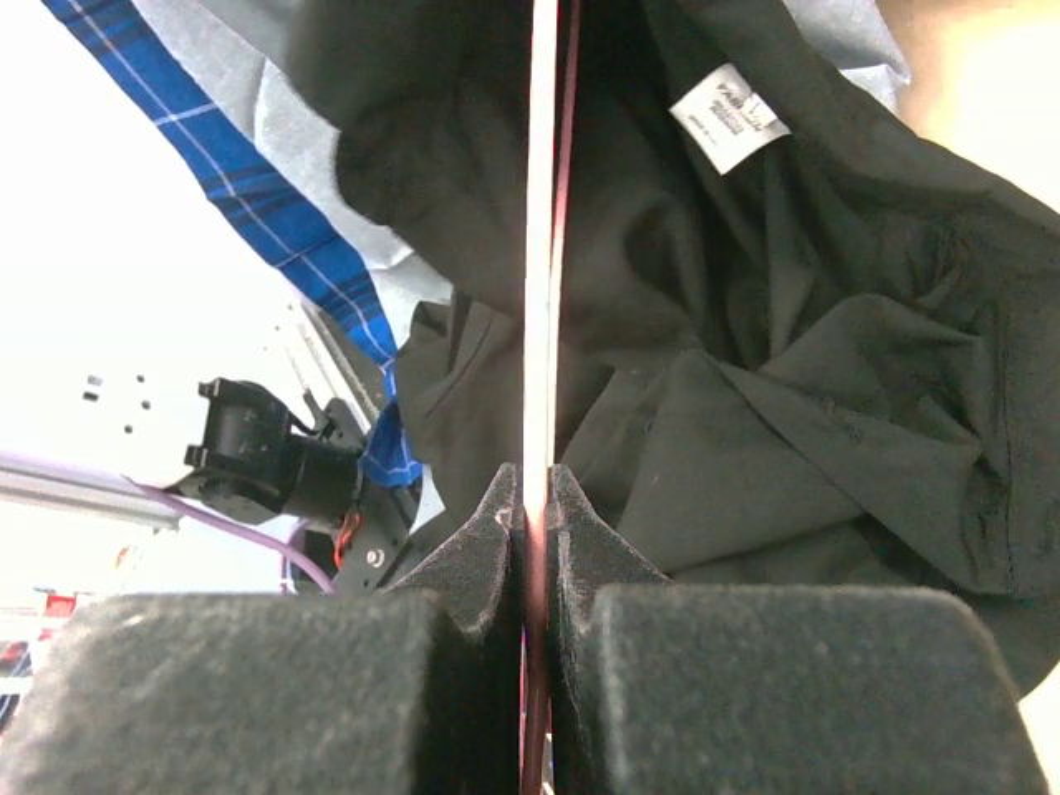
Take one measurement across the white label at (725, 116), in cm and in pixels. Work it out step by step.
Actual span ≈ 3.0 cm
Endpoints: (699, 83), (754, 151)
Apparent span = √((754 − 699)² + (151 − 83)²) = 87 px
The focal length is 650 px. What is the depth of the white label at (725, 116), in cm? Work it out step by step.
Depth = focal length × actual span / apparent span = 650 × 3.0 / 87 = 22.4 cm
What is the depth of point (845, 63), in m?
0.287
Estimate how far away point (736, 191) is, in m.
0.244
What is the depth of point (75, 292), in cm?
61.6
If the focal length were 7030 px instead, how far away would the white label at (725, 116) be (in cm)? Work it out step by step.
Depth = focal length × actual span / apparent span = 7030 × 3.0 / 87 = 242.4 cm
